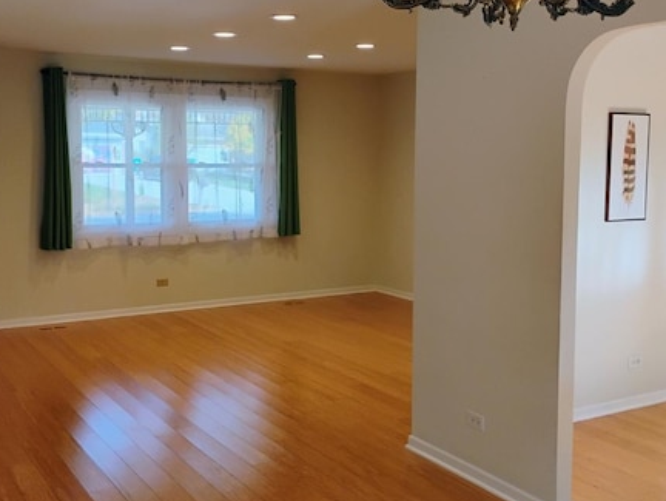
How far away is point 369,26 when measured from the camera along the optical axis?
204 inches

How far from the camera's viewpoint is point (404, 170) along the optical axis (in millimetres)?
8380

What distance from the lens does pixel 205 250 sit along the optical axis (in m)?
7.82

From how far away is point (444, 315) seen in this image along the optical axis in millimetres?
3810

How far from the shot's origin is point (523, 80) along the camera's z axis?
10.8 feet

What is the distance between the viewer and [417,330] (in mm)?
3991

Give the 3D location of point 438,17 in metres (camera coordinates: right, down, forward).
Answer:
(0.51, -1.13, 3.69)

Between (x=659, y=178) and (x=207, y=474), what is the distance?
314cm

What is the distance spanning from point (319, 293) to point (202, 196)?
1.78 m

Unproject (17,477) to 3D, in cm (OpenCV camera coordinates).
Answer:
(-151, 108, 373)

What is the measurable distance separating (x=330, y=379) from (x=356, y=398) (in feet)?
1.49

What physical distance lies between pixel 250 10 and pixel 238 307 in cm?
395

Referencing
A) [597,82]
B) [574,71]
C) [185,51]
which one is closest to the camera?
[574,71]

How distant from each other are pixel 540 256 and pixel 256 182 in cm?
501

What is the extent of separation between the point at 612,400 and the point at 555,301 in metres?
1.82

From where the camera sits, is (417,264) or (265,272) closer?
(417,264)

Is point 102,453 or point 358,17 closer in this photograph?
point 102,453

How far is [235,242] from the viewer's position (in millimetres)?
7975

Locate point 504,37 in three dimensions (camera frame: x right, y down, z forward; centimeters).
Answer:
(75, -93, 335)

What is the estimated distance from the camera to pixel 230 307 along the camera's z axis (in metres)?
7.91

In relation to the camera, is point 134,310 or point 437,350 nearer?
point 437,350

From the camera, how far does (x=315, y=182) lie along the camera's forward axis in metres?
8.39

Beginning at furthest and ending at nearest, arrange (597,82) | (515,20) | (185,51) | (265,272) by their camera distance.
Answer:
(265,272)
(185,51)
(597,82)
(515,20)
